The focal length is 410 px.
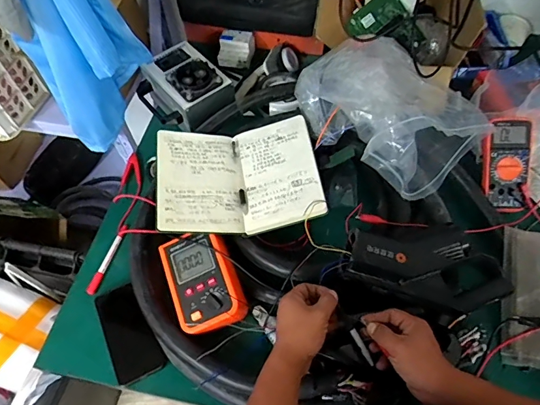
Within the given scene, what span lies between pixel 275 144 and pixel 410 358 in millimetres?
427

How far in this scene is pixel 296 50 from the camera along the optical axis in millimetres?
1048

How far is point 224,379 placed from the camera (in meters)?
0.602

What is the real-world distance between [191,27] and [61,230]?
78.2 centimetres

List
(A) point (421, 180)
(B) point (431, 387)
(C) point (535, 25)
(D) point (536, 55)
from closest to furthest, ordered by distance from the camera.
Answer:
(B) point (431, 387) < (A) point (421, 180) < (D) point (536, 55) < (C) point (535, 25)

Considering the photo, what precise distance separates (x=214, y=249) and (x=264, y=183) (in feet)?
0.488

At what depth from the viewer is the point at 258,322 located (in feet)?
2.223

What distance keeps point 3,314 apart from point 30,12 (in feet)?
2.452

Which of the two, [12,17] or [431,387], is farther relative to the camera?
[12,17]

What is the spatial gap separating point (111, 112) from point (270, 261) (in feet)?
1.579

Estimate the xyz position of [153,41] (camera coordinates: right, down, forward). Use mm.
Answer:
(-344, -477, 1223)

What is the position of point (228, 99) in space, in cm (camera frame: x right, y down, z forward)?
(-8.9, -21.8, 87.6)

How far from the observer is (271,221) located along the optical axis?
0.691 metres

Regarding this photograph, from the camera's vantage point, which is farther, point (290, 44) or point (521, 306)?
point (290, 44)

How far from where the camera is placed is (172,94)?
83.8 cm

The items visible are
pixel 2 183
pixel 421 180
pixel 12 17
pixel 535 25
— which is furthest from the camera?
pixel 2 183

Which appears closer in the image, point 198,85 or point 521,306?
point 521,306

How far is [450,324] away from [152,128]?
676mm

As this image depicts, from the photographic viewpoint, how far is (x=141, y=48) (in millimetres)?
811

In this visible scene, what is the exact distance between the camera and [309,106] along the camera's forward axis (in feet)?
2.570

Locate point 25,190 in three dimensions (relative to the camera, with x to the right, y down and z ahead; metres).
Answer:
(-0.954, -0.047, 1.613)

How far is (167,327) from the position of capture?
635 millimetres

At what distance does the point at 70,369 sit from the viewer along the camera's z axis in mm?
672
